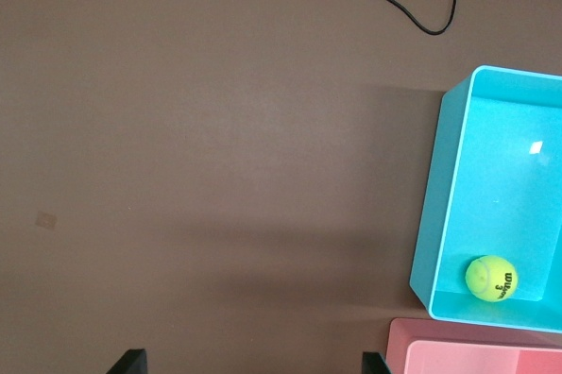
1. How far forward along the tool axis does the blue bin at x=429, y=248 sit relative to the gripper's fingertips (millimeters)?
343 millimeters
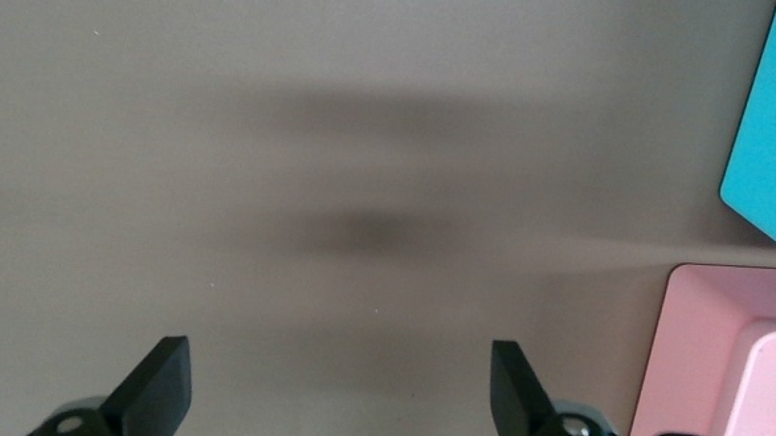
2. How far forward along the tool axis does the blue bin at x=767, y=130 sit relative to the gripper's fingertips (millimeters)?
164 millimeters
